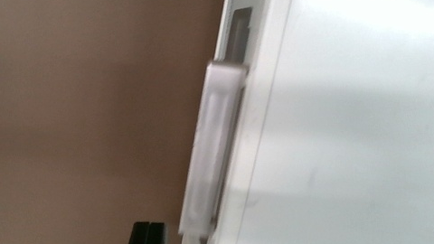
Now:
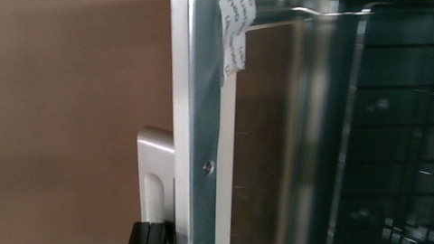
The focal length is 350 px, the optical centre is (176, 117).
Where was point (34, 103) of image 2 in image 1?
[33, 41]
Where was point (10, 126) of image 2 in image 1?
[12, 55]
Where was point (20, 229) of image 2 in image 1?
[3, 135]
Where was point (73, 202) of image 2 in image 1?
[47, 120]
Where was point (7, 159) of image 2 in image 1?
[5, 78]
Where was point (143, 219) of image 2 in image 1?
on the gripper
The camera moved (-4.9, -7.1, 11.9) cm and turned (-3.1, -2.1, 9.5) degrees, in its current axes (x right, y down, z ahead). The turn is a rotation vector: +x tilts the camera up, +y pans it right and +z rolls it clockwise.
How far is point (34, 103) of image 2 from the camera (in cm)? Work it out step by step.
In image 1: (33, 41)
Lens distortion: small
With the camera's turn undone = (33, 41) rotated by (3.1, 2.1, -9.5) degrees = (34, 46)
Disparity in y = 46 − 103 = -57 px
Pixels from centre = 46 − 117 = -71 px
Depth = (focal length × move down − pixels from centre × move ahead) ÷ disparity = (350 × (-7.1) − (-71) × 11.9) ÷ (-57) = (-2485 − (-844.9)) ÷ (-57) = -1640.1 ÷ (-57) = 28.8 cm
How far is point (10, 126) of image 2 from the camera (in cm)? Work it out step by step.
In image 1: (12, 55)
Lens distortion: small
With the camera's turn undone = (12, 55) rotated by (3.1, 2.1, -9.5) degrees = (17, 63)
Disparity in y = 63 − 126 = -63 px
Pixels from centre = 63 − 117 = -54 px
Depth = (focal length × move down − pixels from centre × move ahead) ÷ disparity = (350 × (-7.1) − (-54) × 11.9) ÷ (-63) = (-2485 − (-642.6)) ÷ (-63) = -1842.4 ÷ (-63) = 29.2 cm
